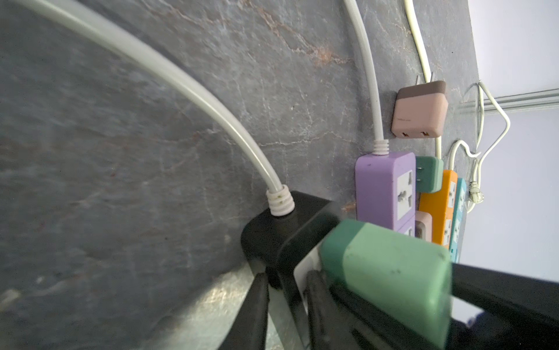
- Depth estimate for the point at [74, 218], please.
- It's roughly 66 mm from the lens.
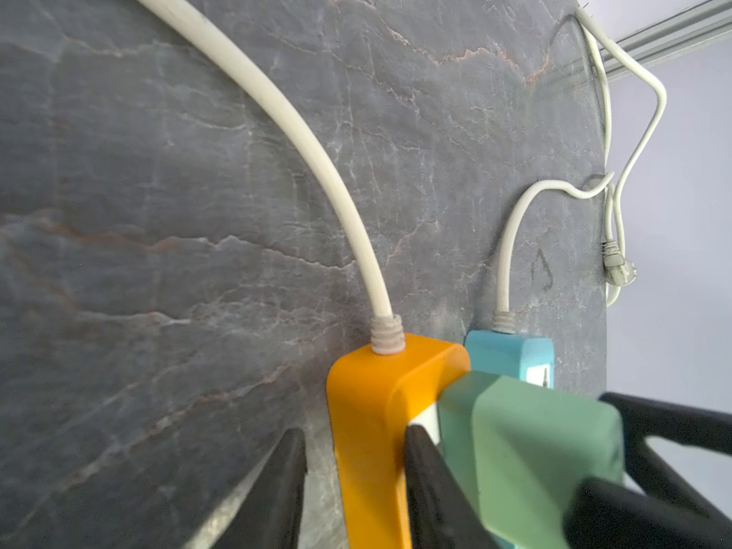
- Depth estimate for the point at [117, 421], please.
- It's roughly 73 mm from the lens.
